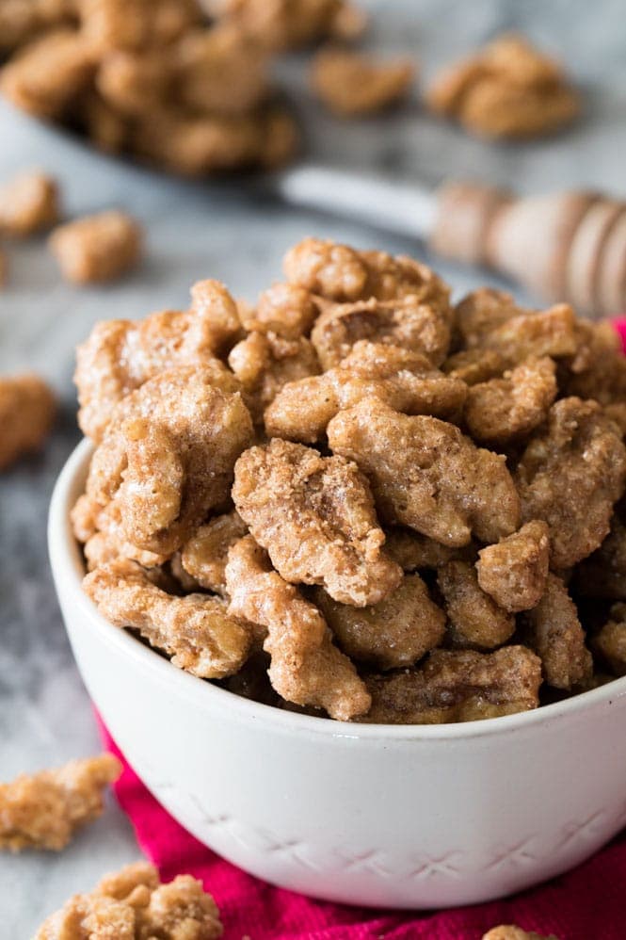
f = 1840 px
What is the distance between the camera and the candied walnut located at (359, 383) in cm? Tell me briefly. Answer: It's about 25.1 cm away.
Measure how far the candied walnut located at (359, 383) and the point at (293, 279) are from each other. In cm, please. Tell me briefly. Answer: About 2.8 cm.
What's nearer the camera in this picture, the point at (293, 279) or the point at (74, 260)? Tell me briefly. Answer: Should be the point at (293, 279).
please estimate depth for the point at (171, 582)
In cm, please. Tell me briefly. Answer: That's 25.8 cm.
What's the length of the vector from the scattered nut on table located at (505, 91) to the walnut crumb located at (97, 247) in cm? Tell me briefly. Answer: ~11.0 cm
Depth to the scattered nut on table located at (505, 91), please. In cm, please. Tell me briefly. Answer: Around 43.6 cm.
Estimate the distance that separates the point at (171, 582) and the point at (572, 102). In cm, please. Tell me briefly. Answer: I get 22.9 cm.
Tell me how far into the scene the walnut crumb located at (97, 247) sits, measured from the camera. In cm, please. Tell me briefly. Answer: 39.3 cm, roughly.
